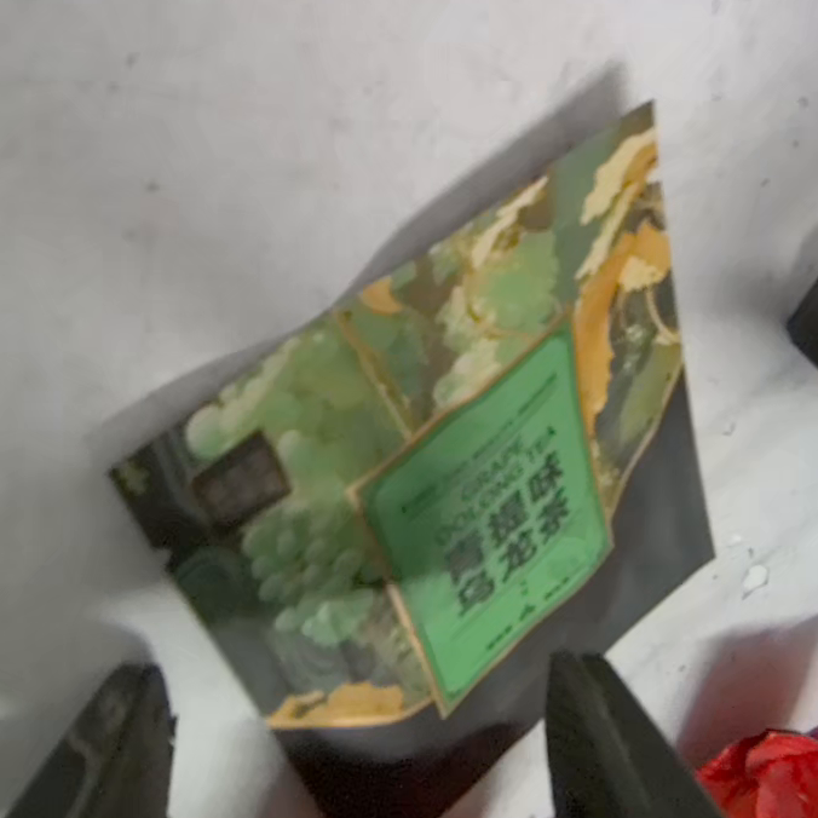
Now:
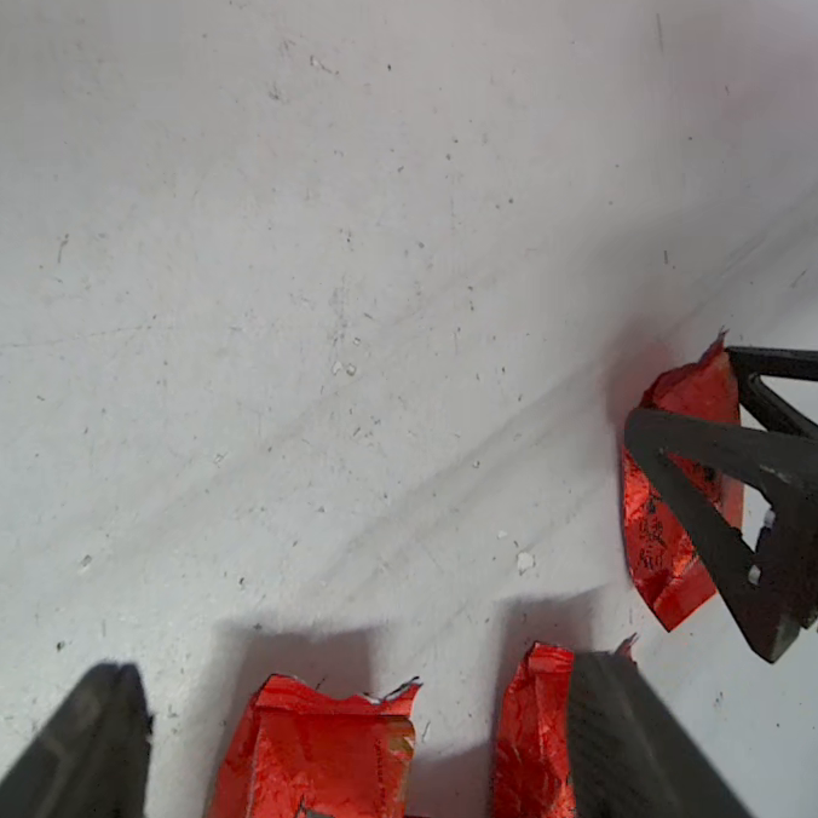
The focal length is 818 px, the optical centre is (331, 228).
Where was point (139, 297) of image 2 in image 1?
[143, 28]
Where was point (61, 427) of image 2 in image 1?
out of view
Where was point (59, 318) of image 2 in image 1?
out of view
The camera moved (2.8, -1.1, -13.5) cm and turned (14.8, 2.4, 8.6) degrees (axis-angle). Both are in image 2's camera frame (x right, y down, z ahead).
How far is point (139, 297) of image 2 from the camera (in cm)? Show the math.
Same point in image 1: (143, 28)
Lens distortion: small, but non-square pixels can throw off triangulation
Depth ≈ 20.7 cm
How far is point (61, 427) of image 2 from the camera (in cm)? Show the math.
Same point in image 1: out of view, so can't triangulate
Depth ≈ 19.5 cm
